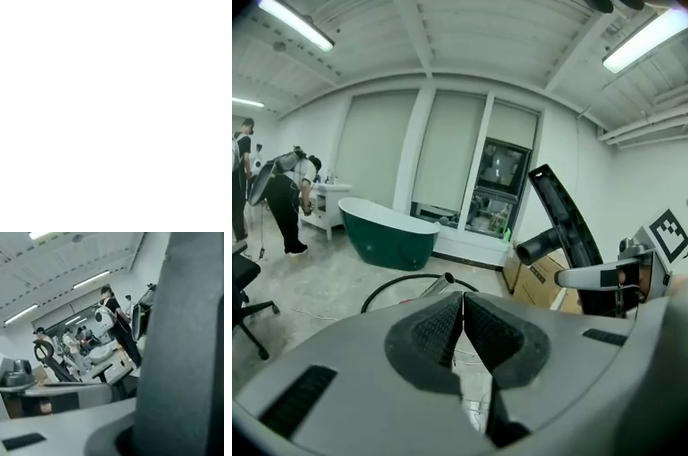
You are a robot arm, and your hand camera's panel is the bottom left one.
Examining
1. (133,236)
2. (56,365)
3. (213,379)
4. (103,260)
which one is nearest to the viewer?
(213,379)

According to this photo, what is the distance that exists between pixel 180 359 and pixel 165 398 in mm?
19

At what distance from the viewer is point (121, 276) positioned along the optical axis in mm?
5489

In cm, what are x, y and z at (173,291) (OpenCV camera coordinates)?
(2.6, -2.4, 6.8)

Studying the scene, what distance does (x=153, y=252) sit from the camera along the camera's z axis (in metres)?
3.576

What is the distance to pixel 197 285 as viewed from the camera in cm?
6.1

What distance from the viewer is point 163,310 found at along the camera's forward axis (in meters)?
0.070

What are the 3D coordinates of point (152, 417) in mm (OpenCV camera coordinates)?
(16, 34, 74)

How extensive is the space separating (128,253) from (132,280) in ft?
3.547

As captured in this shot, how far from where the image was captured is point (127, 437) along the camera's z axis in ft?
0.274

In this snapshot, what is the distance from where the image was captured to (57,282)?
481.6 centimetres

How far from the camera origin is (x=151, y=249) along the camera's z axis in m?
3.575

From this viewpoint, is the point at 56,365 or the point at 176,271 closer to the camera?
the point at 176,271

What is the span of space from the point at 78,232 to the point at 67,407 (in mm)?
3443

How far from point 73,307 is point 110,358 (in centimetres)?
208.7

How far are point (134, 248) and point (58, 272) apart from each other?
7.139 feet

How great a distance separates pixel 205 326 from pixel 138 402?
47 millimetres

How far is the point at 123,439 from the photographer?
0.084 m

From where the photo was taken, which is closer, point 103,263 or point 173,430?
point 173,430

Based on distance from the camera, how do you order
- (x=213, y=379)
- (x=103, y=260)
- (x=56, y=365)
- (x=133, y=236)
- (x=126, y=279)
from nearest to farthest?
(x=213, y=379)
(x=56, y=365)
(x=133, y=236)
(x=103, y=260)
(x=126, y=279)

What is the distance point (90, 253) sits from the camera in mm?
4078

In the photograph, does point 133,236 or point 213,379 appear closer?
point 213,379

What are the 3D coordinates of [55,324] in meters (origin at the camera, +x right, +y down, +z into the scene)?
(-1.910, -0.585, 5.946)
